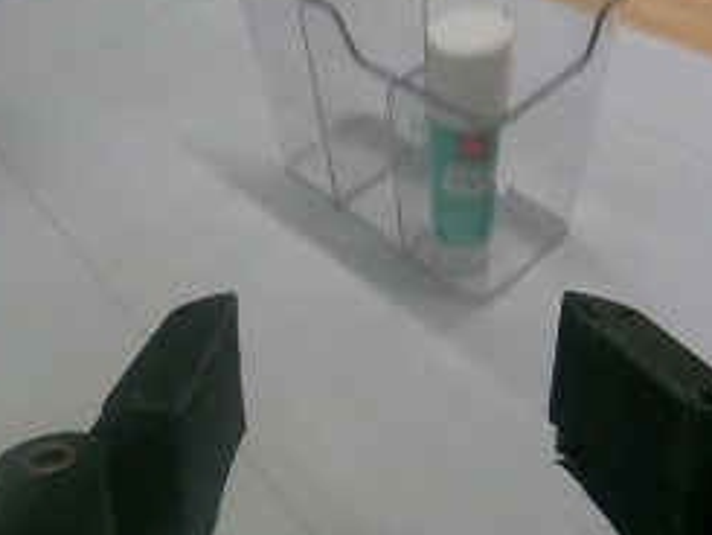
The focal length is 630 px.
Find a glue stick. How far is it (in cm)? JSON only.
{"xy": [469, 47], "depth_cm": 18.5}
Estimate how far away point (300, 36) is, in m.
0.224
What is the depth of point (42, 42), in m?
0.420
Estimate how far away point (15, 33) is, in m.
0.431
